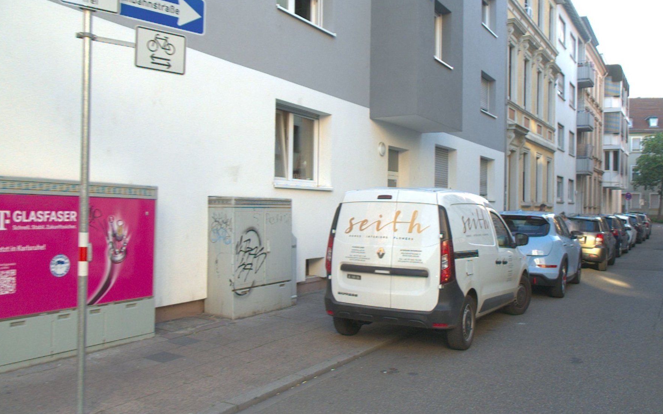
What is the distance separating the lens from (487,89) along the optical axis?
20788 millimetres

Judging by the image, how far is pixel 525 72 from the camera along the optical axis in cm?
2561

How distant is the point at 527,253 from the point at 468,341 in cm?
322

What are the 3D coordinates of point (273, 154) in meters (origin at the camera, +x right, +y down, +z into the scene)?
(-0.91, -0.79, 9.48)

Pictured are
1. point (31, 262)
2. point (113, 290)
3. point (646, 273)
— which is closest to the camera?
point (31, 262)

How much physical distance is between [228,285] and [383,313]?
2.43 meters

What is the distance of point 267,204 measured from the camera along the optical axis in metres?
8.63

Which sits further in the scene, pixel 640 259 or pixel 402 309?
pixel 640 259

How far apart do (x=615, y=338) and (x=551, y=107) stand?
24.6 m

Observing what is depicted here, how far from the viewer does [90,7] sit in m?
4.33

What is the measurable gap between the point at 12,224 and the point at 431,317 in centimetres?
415

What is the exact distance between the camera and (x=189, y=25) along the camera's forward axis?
4920 millimetres

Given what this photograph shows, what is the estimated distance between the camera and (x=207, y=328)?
7453 millimetres

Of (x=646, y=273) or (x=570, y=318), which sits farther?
(x=646, y=273)

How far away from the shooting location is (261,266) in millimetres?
8597

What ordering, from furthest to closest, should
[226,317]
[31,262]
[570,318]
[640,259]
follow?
[640,259] > [570,318] > [226,317] > [31,262]

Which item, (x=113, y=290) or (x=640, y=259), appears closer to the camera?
(x=113, y=290)

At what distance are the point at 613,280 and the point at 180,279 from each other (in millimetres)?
10457

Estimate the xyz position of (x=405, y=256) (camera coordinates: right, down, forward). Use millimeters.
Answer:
(822, 521, 6619)

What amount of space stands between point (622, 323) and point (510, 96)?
16.4m

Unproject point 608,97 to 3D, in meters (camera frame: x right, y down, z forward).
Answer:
(22.46, -8.48, 48.29)

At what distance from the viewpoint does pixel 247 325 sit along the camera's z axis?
7.80 meters

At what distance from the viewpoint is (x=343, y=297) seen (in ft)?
23.0
